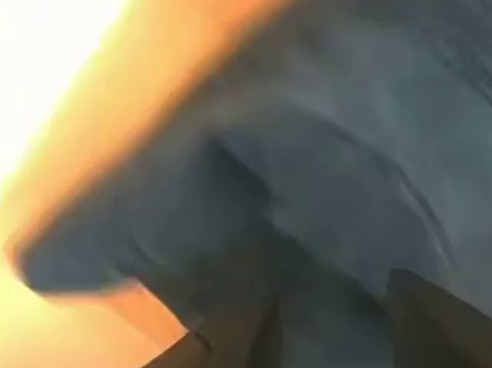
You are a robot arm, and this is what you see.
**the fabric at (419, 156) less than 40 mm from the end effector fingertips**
No

